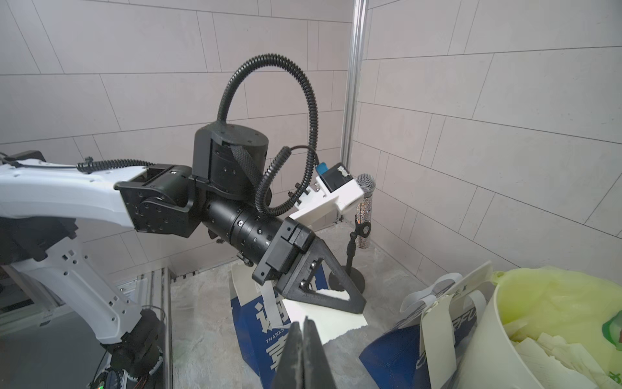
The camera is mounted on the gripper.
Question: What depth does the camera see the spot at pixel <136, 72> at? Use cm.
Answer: 53 centimeters.

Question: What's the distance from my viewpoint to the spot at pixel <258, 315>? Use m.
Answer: 0.41 meters.

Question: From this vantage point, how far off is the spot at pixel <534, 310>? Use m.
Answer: 0.35 meters.

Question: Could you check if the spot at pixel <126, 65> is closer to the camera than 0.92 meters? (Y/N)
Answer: Y.

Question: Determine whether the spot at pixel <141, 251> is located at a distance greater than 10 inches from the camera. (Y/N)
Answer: Y.

